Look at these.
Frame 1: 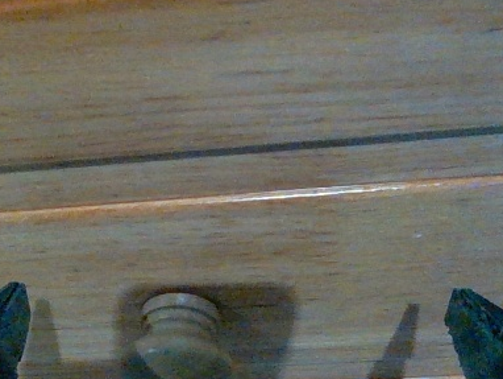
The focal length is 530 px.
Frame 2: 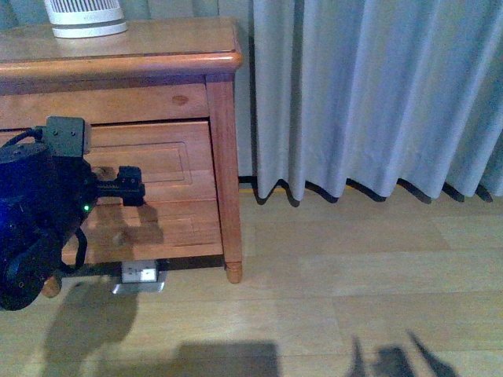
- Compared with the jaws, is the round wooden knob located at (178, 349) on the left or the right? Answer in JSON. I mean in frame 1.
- {"estimate": "left"}
